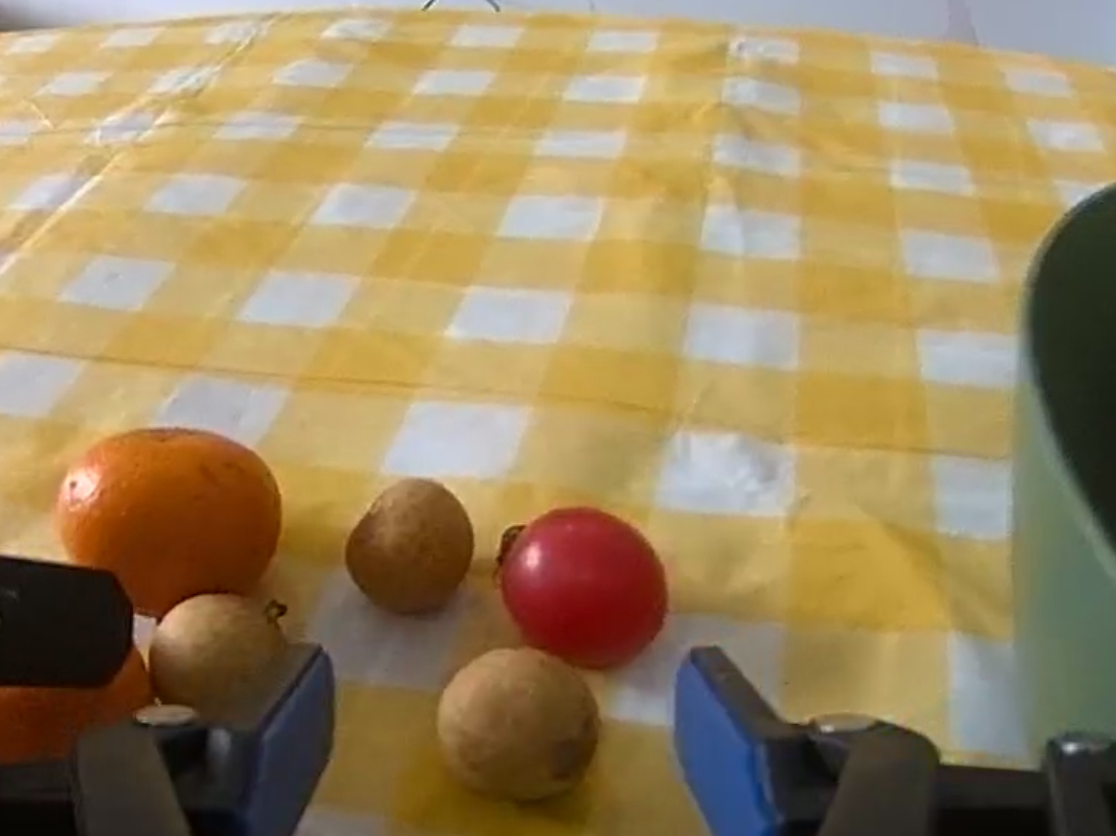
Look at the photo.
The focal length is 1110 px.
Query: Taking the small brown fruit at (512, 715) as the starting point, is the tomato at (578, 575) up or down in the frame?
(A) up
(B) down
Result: A
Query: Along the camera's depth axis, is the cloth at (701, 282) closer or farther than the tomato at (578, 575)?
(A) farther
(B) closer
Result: A
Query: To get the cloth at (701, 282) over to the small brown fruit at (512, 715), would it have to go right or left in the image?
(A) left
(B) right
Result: A
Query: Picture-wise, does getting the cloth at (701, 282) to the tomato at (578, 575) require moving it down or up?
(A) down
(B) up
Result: A
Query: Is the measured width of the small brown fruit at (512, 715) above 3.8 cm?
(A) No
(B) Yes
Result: A
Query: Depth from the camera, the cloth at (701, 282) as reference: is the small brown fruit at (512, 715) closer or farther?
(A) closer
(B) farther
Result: A
